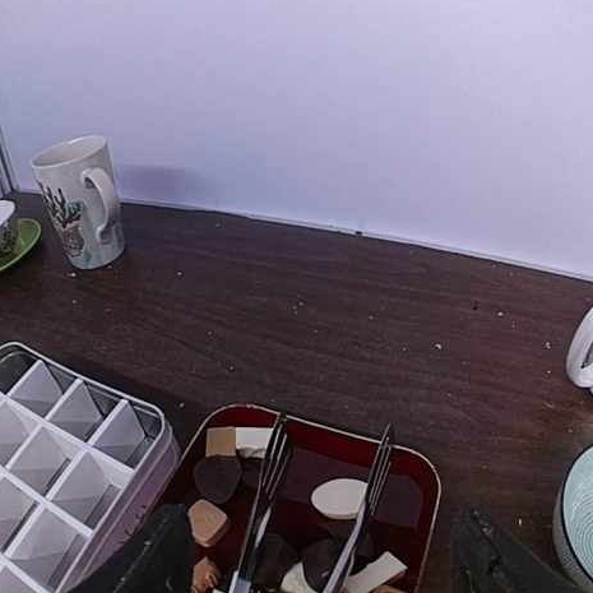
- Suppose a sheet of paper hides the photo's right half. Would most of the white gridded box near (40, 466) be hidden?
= no
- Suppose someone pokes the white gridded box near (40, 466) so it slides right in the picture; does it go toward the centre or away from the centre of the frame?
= toward the centre
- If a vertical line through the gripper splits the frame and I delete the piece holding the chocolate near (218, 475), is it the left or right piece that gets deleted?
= left
